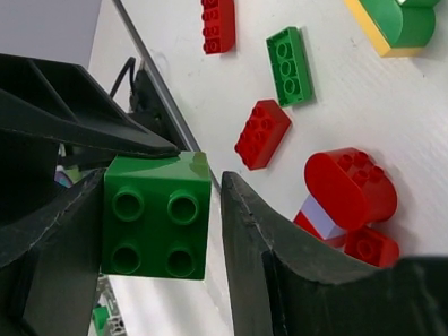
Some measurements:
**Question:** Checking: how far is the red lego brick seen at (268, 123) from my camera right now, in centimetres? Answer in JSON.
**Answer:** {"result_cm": 39.6}

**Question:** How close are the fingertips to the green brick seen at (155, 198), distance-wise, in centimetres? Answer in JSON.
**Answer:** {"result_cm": 1.8}

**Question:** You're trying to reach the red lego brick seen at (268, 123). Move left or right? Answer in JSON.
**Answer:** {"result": "right"}

